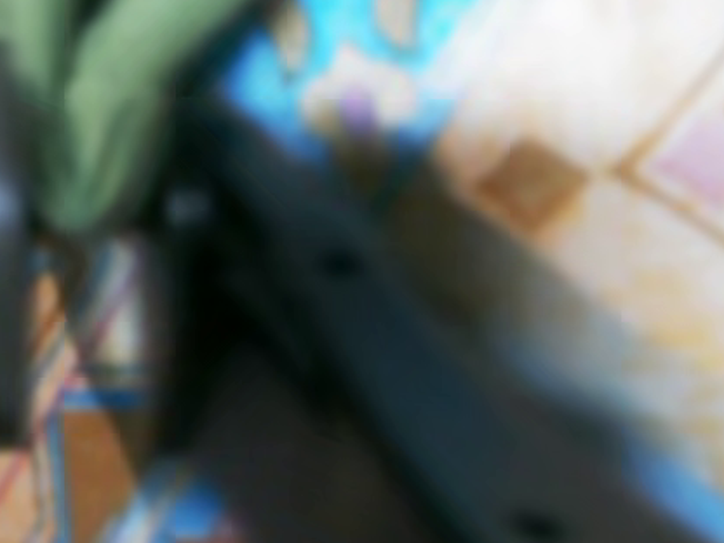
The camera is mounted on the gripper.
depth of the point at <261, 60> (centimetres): 10.0
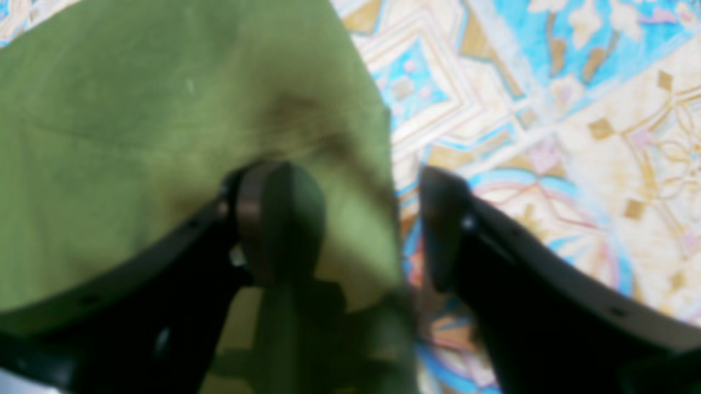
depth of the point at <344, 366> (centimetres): 10.5
